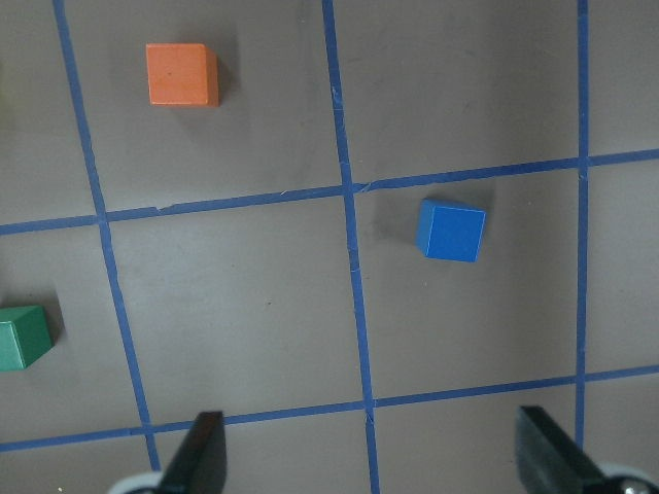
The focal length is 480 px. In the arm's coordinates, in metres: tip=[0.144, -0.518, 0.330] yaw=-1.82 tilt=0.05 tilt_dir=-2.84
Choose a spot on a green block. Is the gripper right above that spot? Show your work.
Green block: pixel (26, 342)
Going straight down, the gripper lands at: (334, 251)
Gap right in the picture ≈ -0.303 m
Gap up in the picture ≈ -0.074 m
Picture right, in the arm's axes = (cos(yaw), sin(yaw)) = (cos(-1.82), sin(-1.82)) = (-0.247, -0.969)
Picture up, in the arm's axes = (-sin(yaw), cos(yaw)) = (0.969, -0.247)
Move = gap right × picture right + gap up × picture up = -0.303 × (-0.247, -0.969) + (-0.074) × (0.969, -0.247) = (0.003, 0.312) m
New position = tip + move = (0.144, -0.518) + (0.003, 0.312) = (0.147, -0.206) m
Distance to move = √(0.003² + 0.312²) = 0.312 m
Lined up (within 0.02 m)? 0.312 ≥ 0.02, so no
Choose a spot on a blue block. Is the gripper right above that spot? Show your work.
Blue block: pixel (449, 234)
Going straight down, the gripper lands at: (334, 251)
Gap right in the picture ≈ 0.106 m
Gap up in the picture ≈ 0.022 m
Picture right, in the arm's axes = (cos(yaw), sin(yaw)) = (cos(-1.82), sin(-1.82)) = (-0.247, -0.969)
Picture up, in the arm's axes = (-sin(yaw), cos(yaw)) = (0.969, -0.247)
Move = gap right × picture right + gap up × picture up = 0.106 × (-0.247, -0.969) + 0.022 × (0.969, -0.247) = (-0.005, -0.108) m
New position = tip + move = (0.144, -0.518) + (-0.005, -0.108) = (0.139, -0.626) m
Distance to move = √((-0.005)² + (-0.108)²) = 0.108 m
Lined up (within 0.02 m)? 0.108 ≥ 0.02, so no
